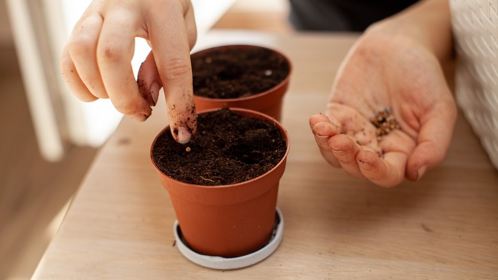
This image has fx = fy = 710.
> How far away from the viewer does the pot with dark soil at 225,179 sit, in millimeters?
That's 563 mm.
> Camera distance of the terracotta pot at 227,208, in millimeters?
I'd say 564 mm.
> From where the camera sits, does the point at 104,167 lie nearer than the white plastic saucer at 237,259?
nope
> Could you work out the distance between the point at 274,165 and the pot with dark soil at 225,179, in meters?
About 0.043 m apart.
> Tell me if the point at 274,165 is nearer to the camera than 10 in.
nope
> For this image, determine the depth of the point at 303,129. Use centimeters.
Roughly 76.9 cm.
